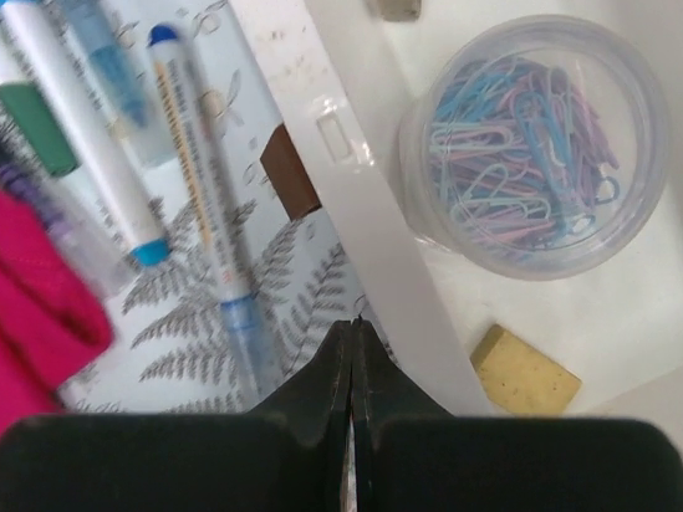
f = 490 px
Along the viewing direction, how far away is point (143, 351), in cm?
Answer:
Around 17.9 cm.
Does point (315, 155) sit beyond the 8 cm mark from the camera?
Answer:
yep
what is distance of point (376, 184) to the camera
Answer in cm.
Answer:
The camera is 10.3 cm from point (376, 184).
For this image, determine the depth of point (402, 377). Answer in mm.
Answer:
That's 97 mm.
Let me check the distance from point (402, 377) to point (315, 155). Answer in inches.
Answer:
Estimated: 1.9 in.
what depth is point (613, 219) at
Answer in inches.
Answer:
The depth is 5.3 in.
